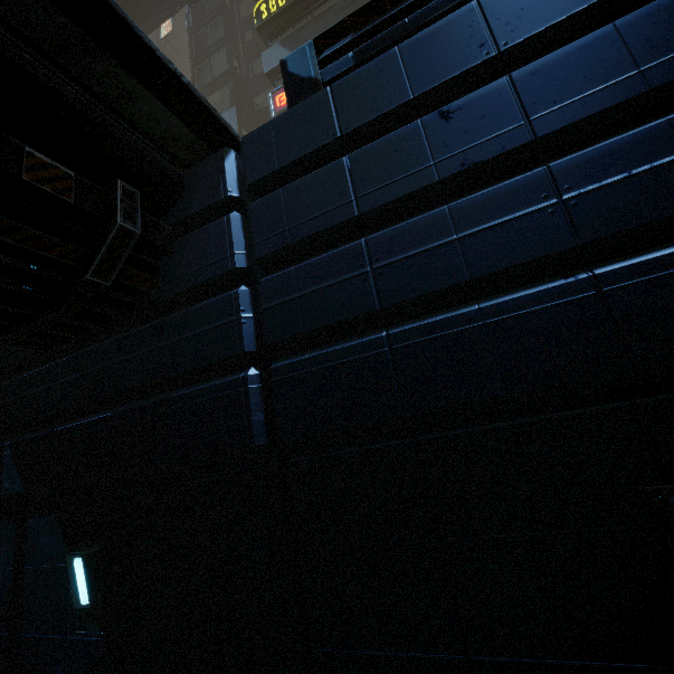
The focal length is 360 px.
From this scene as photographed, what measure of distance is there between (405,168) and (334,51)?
8.22 feet

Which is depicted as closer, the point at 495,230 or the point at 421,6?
the point at 495,230

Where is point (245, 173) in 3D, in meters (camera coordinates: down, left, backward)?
(-1.88, 1.06, -4.11)

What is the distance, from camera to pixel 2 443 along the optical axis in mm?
5086

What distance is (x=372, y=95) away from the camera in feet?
11.7

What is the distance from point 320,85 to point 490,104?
2369 mm

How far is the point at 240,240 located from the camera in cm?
398

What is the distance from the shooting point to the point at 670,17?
2.61 m

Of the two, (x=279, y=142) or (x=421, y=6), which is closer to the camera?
(x=279, y=142)

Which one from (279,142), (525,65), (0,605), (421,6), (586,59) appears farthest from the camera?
(0,605)

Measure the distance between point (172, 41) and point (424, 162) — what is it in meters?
55.3

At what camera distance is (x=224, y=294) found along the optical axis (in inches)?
153

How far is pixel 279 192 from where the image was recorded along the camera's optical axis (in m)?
3.80

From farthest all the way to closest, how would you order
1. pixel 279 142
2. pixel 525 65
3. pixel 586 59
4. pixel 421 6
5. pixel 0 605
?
pixel 0 605, pixel 421 6, pixel 279 142, pixel 525 65, pixel 586 59

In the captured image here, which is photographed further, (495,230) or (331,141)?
(331,141)

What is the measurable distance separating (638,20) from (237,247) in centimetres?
382

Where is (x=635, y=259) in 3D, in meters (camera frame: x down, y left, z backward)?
(-0.52, -2.00, -2.43)

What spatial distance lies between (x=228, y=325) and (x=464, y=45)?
3433 mm

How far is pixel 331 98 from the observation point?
3766 millimetres

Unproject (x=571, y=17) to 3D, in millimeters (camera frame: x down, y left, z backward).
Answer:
(-2577, -1891, -2918)

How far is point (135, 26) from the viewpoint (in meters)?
3.19

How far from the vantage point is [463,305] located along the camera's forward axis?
9.42ft

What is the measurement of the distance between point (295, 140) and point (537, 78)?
2268 mm
